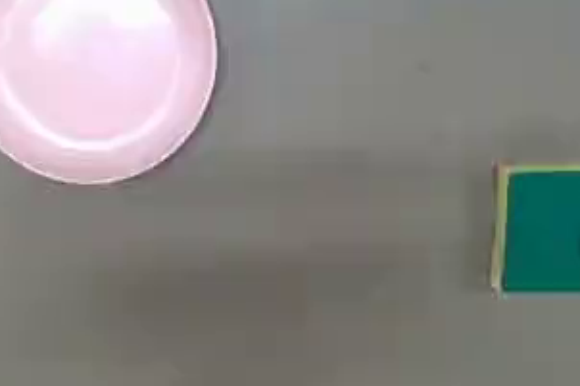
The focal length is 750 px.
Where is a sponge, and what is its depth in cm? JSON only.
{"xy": [544, 200], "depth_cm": 57.7}
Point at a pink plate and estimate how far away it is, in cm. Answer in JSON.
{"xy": [89, 47], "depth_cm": 58.5}
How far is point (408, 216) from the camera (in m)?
0.611
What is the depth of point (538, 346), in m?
0.631
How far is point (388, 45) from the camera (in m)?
0.583
